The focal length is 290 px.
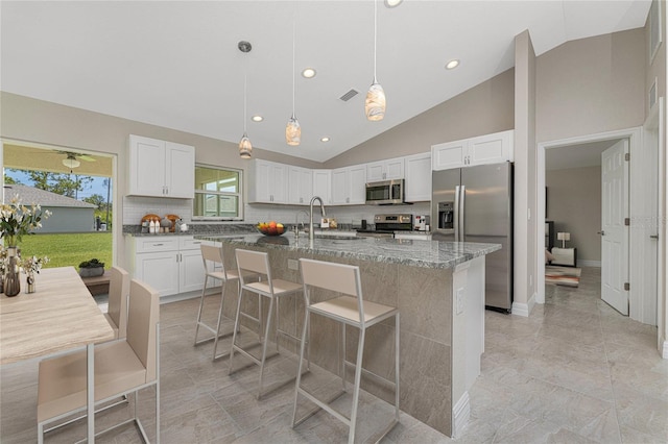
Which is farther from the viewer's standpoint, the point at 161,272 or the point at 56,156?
the point at 56,156

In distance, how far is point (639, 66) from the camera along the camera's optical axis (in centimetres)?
324

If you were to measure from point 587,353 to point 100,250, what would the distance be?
11.9 m

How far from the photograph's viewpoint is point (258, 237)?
2895 mm

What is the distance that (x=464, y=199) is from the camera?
12.3 feet

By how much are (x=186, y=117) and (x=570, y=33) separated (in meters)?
5.17

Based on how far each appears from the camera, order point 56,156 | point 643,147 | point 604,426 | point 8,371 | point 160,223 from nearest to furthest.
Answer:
point 604,426 → point 8,371 → point 643,147 → point 160,223 → point 56,156

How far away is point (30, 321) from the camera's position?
3.54 feet

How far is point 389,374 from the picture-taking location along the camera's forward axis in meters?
1.77

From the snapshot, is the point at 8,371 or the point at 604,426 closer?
the point at 604,426

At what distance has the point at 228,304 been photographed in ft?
10.8

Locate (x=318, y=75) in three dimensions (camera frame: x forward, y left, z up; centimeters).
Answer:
(385, 20, 195)

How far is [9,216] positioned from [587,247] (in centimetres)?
977

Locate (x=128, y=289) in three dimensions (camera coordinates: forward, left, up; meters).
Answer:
(1.62, 1.15, -0.38)

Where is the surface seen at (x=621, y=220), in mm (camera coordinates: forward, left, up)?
(3434, -3410, 19)

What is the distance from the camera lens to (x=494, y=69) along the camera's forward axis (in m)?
4.12

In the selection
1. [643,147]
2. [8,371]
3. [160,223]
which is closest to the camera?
[8,371]

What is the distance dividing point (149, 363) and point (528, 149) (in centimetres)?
414

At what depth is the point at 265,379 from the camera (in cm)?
206

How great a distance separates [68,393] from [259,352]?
4.83ft

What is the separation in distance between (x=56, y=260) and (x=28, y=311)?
9716 mm

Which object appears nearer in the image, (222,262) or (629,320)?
(222,262)

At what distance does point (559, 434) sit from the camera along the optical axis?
4.99 ft
